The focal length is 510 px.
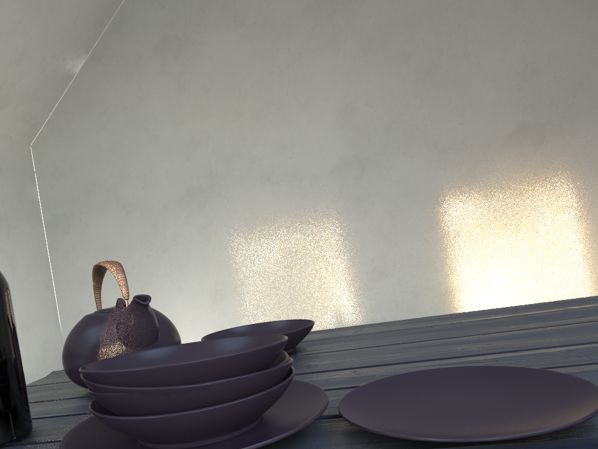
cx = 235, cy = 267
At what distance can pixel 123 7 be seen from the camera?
441 centimetres

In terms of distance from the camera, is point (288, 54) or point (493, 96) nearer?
point (493, 96)

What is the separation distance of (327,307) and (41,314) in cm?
243

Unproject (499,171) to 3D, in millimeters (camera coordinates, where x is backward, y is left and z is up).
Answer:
(-3804, -1971, 718)

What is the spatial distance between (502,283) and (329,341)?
10.9 ft

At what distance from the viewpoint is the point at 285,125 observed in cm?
414

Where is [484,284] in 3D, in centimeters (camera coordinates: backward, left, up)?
(-386, -187, -12)

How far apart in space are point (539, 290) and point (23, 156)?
171 inches

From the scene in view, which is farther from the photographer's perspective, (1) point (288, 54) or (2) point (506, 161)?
(1) point (288, 54)

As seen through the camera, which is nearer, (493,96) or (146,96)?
(493,96)

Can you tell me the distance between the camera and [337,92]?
4.04 metres

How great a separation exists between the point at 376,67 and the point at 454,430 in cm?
403

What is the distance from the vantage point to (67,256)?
4607 millimetres

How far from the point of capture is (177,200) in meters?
4.36

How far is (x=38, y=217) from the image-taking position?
4592mm

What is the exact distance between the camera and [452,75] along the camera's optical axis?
12.6 ft

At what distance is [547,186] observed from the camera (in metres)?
3.74

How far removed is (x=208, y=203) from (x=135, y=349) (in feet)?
11.6

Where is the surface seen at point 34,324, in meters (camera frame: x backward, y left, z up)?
(-4.27, 1.69, -0.47)

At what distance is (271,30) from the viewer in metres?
4.13

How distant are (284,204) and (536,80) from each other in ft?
6.71
